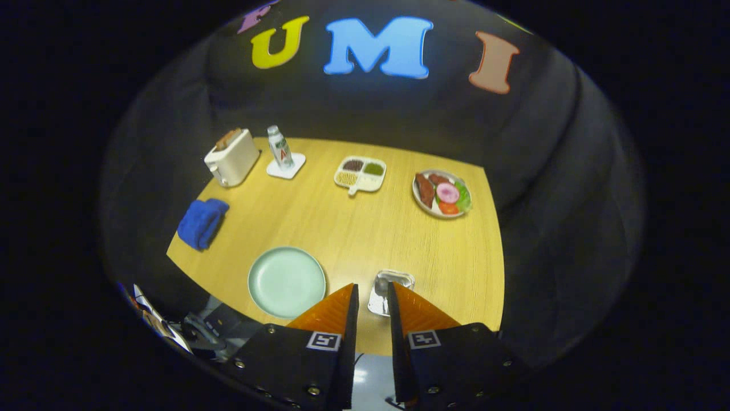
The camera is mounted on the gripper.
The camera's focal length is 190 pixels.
How far off is pixel x=271, y=194 from whoever took this picture? A rough figure will do. Answer in a sentence.
The camera is 569 millimeters from pixel x=271, y=194.
Could you estimate how far the white toaster @ x=231, y=156 is from the camera? A rough figure will do. Answer in a sentence.
I'd estimate 507 millimeters.
Tell me the distance from the viewpoint to the bottle @ x=280, y=148. A rough figure will do. Tell me briefly.
Estimated at 533 millimeters.
Which is closer to where the photo was taken from, pixel x=345, y=256 or the divided dish @ x=361, y=173? Tell me briefly.
Looks like pixel x=345, y=256.
